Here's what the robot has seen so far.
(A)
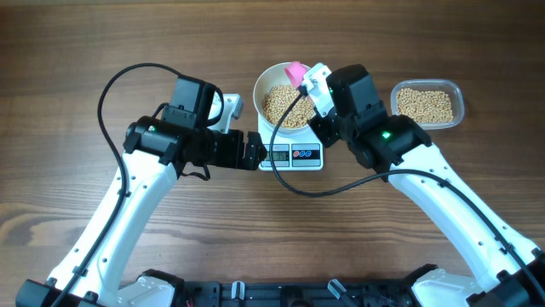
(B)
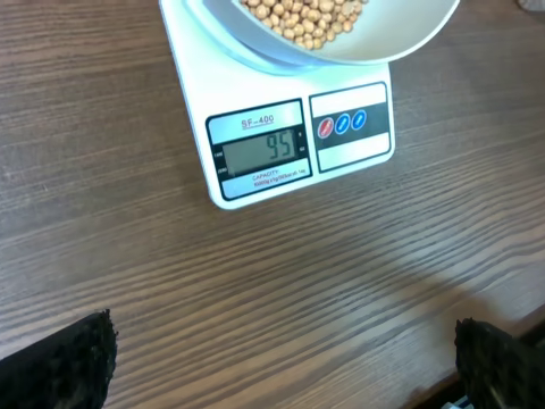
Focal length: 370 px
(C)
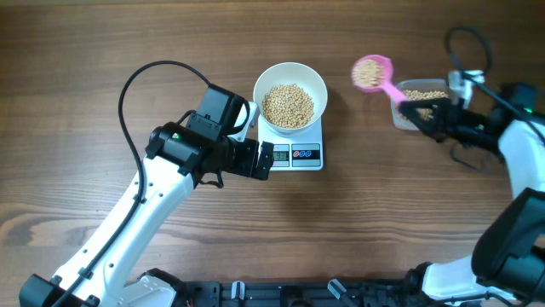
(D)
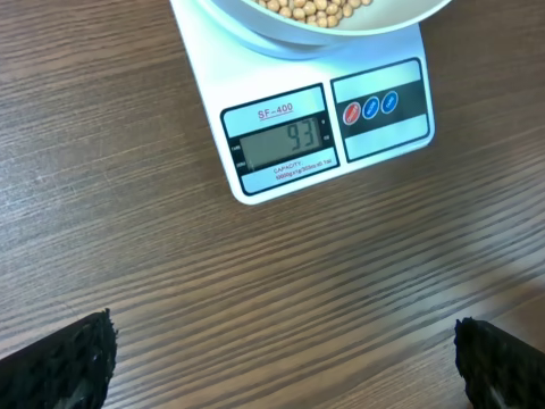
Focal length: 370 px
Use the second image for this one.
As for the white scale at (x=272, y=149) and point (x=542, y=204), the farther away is point (x=542, y=204).
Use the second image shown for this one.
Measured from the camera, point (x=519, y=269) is 39.0 centimetres away.
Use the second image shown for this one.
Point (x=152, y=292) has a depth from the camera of 24.8 centimetres.
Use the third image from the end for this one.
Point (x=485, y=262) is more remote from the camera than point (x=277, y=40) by 21.4 centimetres.
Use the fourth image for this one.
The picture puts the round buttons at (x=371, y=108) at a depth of 24.2 centimetres.
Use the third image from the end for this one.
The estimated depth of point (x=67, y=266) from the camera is 22.8 centimetres.
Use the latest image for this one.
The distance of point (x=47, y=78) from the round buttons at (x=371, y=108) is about 19.6 centimetres.
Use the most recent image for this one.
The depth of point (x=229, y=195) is 24.8 centimetres.
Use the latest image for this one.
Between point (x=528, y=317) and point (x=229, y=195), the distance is 28.9 centimetres.
